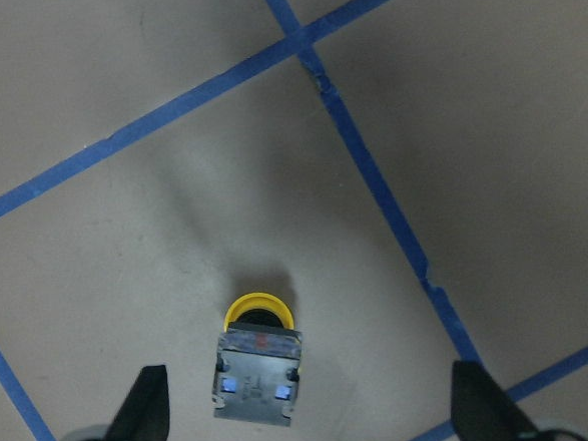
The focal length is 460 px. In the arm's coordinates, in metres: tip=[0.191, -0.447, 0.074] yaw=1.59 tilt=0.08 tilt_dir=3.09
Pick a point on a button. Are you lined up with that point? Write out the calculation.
Button: pixel (256, 365)
Spot straight below the gripper: (299, 337)
Gap right in the image ≈ -0.018 m
Gap up in the image ≈ -0.008 m
Image right, in the arm's axes = (cos(yaw), sin(yaw)) = (cos(1.59), sin(1.59)) = (-0.019, 1.000)
Image up, in the arm's axes = (-sin(yaw), cos(yaw)) = (-1.000, -0.019)
Move = gap right × image right + gap up × image up = -0.018 × (-0.019, 1.000) + (-0.008) × (-1.000, -0.019) = (0.008, -0.018) m
Goal = tip + move = (0.191, -0.447) + (0.008, -0.018) = (0.199, -0.465) m
Distance to move = √(0.008² + (-0.018)²) = 0.01970 m
Lined up (within 0.02 m)? 0.01970 < 0.02, so yes
